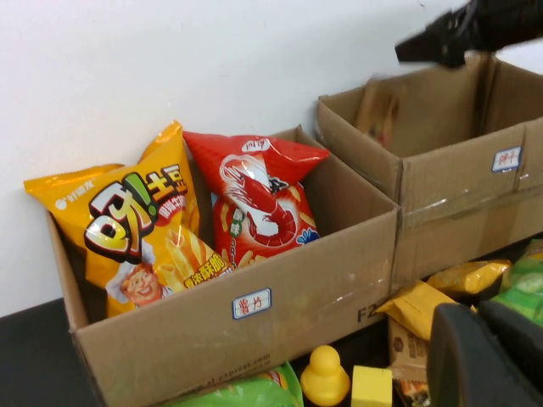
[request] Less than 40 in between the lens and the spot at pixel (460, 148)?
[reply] Yes.
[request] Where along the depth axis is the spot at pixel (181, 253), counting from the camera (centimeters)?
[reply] I'd estimate 49.3 cm.
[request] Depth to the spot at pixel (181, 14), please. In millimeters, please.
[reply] I'd say 535 mm.
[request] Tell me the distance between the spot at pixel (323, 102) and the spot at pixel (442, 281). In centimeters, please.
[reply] That's roughly 26.5 cm.
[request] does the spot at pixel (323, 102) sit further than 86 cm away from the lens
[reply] No.
